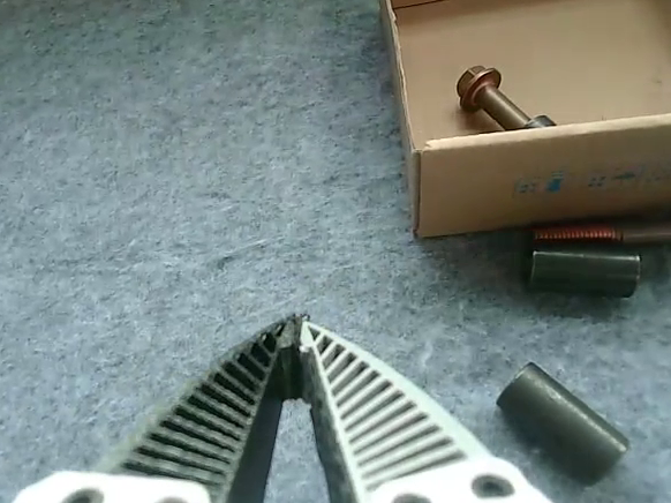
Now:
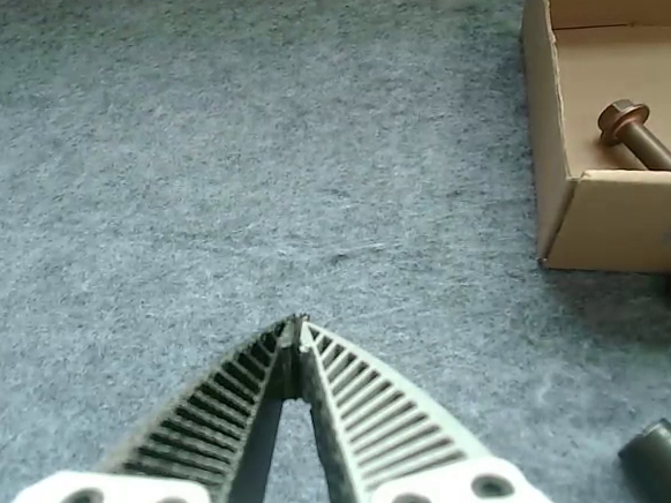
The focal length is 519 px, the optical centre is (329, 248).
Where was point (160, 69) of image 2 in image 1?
[25, 93]
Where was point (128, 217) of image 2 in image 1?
[5, 253]
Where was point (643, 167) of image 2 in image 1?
[499, 129]
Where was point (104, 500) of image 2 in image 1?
on the gripper
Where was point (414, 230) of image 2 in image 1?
[295, 221]
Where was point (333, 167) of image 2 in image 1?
[211, 170]
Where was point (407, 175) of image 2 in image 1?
[284, 168]
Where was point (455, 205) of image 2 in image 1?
[332, 191]
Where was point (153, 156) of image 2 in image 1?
[26, 185]
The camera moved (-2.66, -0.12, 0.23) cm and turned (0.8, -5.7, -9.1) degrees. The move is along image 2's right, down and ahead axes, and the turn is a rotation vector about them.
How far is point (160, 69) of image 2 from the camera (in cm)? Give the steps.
Match in image 1: (25, 93)
Lens distortion: small
Without the rotation = (25, 93) rotated by (-0.8, 5.7, 9.1) degrees = (117, 68)
Parallax in x = 117 - 160 = -43 px
Pixels from centre = 117 - 329 = -212 px
Depth = (focal length * move right - pixels from centre * move ahead) / parallax = (519 * (-2.66) - (-212) * 0.23) / (-43) = (-1380.54 - (-48.76)) / (-43) = -1331.78 / (-43) = 31.0 cm
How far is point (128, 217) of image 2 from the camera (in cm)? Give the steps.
Match in image 1: (5, 253)
Lens distortion: small
Without the rotation = (5, 253) rotated by (-0.8, 5.7, 9.1) degrees = (75, 215)
Parallax in x = 75 - 128 = -53 px
Pixels from centre = 75 - 329 = -254 px
Depth = (focal length * move right - pixels from centre * move ahead) / parallax = (519 * (-2.66) - (-254) * 0.23) / (-53) = (-1380.54 - (-58.42)) / (-53) = -1322.12 / (-53) = 24.9 cm
